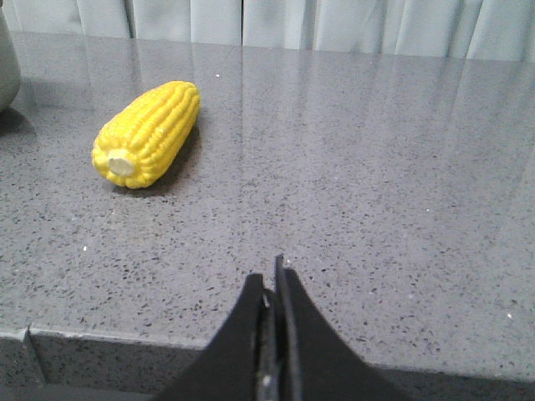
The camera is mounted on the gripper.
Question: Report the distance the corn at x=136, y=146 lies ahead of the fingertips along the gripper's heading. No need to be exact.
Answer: 16 cm

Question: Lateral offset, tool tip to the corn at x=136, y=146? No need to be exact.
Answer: left 9 cm

